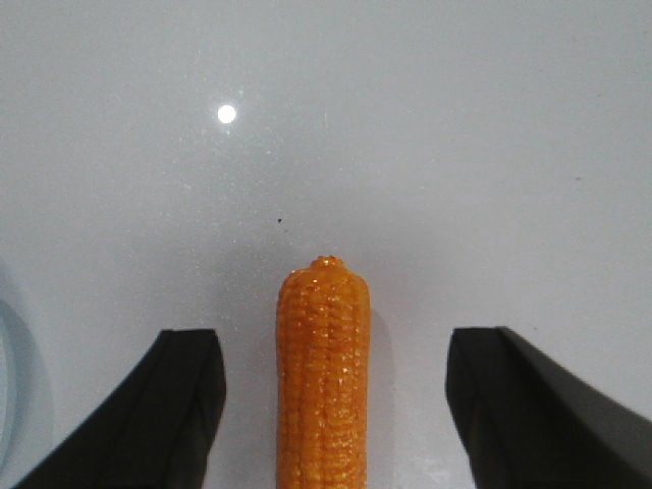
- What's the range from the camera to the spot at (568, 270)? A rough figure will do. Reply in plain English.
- Roughly 26 cm from the viewpoint.
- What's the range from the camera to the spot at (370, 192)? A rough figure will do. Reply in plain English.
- Roughly 28 cm from the viewpoint.
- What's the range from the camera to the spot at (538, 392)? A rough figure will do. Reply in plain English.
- Roughly 9 cm from the viewpoint.
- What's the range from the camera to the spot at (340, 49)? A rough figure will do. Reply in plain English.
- Roughly 30 cm from the viewpoint.
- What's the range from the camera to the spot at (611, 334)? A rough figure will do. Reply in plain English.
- Roughly 25 cm from the viewpoint.
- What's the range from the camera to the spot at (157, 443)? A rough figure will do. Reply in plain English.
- Roughly 8 cm from the viewpoint.
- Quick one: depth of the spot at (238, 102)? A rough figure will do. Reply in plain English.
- The depth is 30 cm.
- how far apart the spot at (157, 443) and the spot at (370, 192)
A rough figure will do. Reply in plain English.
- The distance is about 22 cm.
